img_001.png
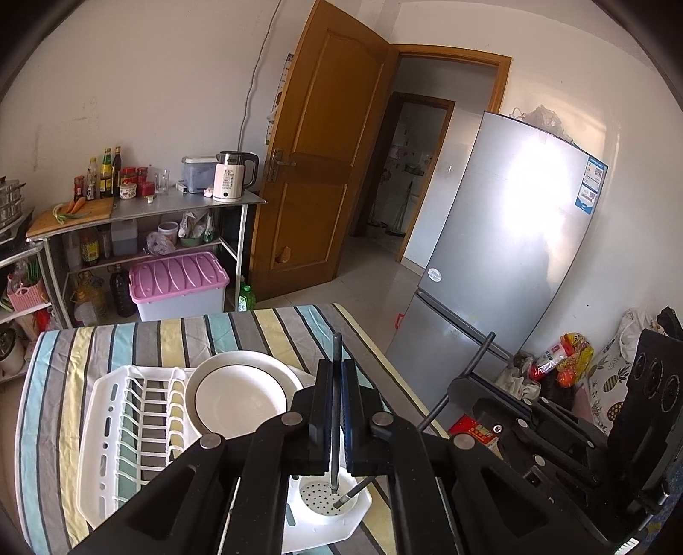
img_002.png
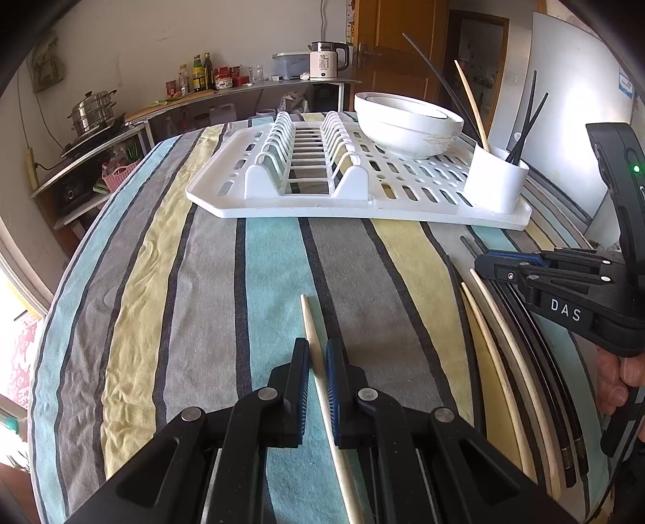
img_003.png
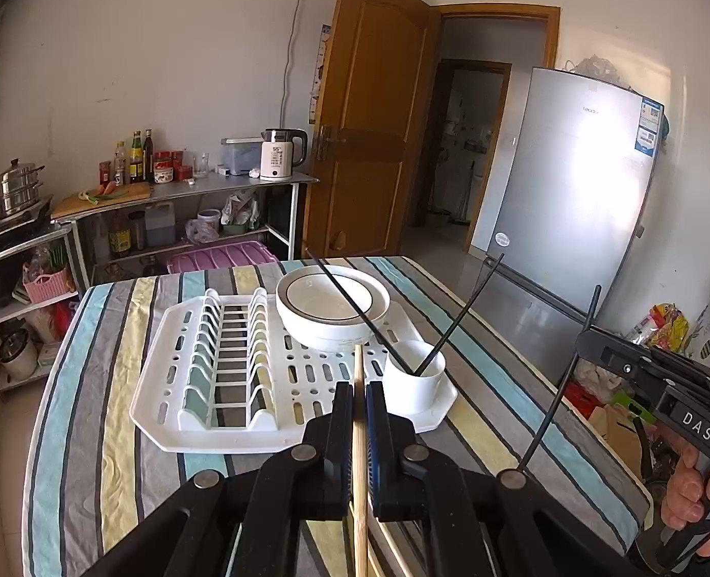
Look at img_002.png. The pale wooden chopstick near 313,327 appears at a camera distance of 135 millimeters.
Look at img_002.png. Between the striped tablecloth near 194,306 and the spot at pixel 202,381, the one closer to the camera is the spot at pixel 202,381.
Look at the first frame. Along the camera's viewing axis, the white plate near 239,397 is 317 millimeters out.
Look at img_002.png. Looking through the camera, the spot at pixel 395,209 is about 197 millimeters away.
